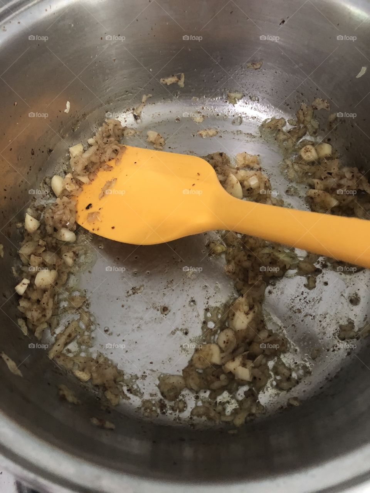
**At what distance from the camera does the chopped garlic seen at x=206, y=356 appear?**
23.4 centimeters

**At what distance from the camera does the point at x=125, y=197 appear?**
25.2 centimeters

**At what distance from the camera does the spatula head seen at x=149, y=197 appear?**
24.8 centimeters

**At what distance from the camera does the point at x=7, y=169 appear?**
24.0 centimeters

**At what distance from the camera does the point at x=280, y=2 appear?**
24.8 centimeters

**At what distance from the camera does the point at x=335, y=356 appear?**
23.7 centimeters

